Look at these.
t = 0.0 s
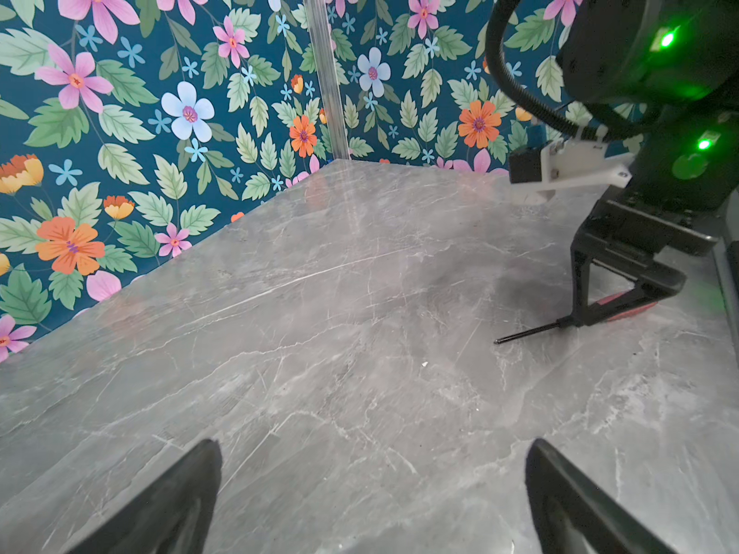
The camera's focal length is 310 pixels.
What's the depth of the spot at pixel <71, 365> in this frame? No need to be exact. 37 cm
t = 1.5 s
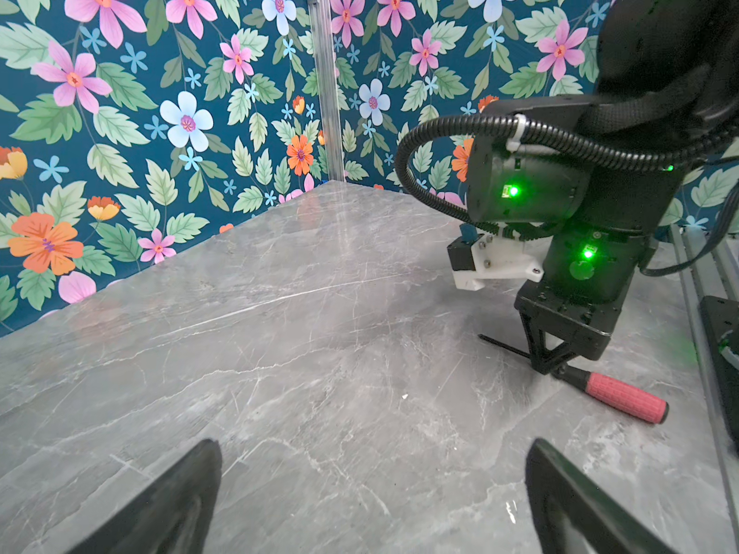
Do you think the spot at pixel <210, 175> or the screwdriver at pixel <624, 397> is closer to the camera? the screwdriver at pixel <624, 397>
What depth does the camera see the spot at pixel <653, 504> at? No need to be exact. 21 cm
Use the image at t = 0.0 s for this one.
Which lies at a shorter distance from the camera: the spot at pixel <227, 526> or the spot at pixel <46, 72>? the spot at pixel <227, 526>
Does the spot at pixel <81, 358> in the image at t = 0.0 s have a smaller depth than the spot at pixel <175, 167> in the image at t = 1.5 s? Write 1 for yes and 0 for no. 1
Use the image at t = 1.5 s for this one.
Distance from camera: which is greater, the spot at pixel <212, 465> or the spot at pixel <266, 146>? the spot at pixel <266, 146>
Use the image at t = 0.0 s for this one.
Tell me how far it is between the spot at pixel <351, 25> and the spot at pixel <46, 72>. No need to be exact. 50 cm
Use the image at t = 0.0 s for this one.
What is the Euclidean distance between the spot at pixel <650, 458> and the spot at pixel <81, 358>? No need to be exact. 57 cm
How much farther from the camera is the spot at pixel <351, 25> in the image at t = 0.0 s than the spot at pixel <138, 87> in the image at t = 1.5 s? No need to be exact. 16 cm
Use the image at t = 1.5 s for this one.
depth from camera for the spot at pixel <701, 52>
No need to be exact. 14 cm
